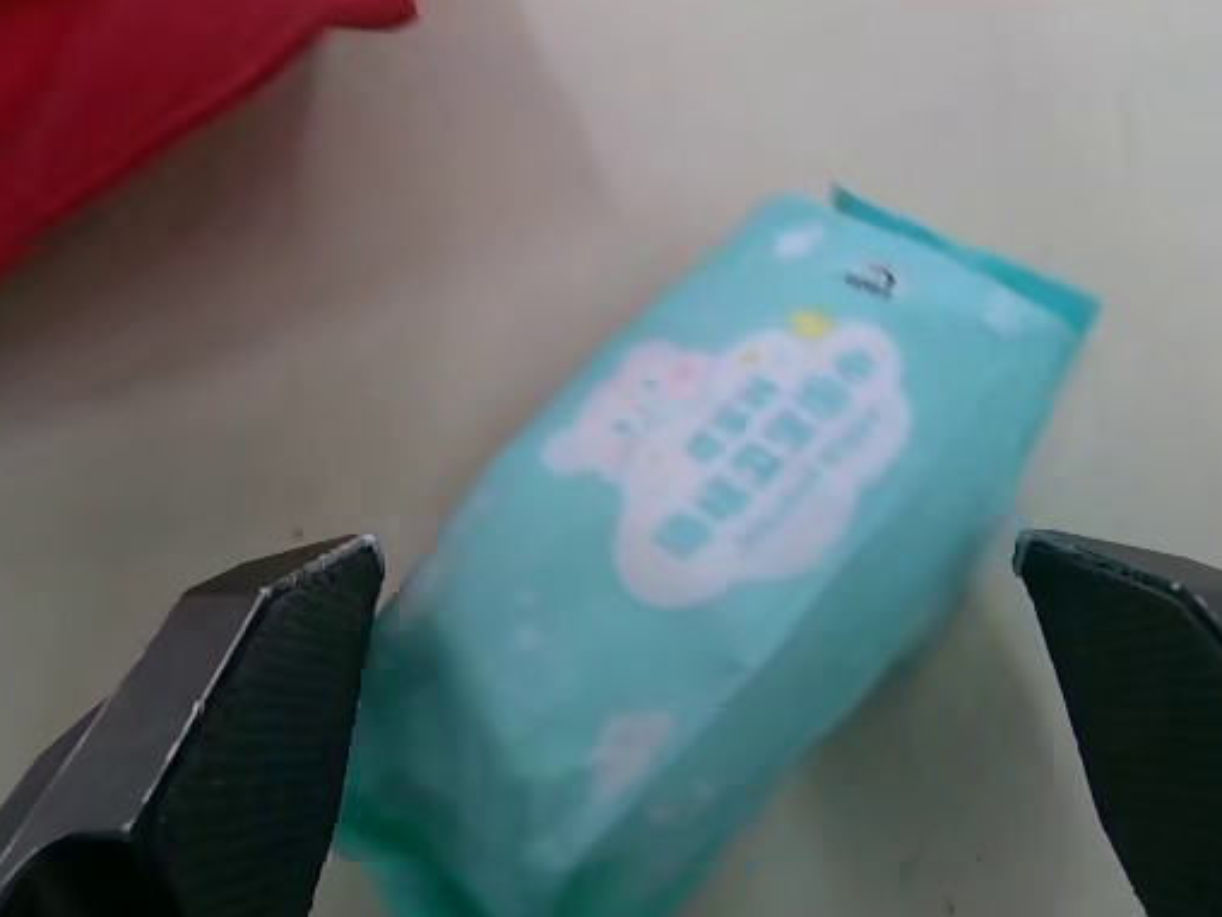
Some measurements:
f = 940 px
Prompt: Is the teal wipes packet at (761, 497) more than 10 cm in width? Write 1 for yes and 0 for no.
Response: 0

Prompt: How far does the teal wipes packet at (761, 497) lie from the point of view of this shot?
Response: 10 cm

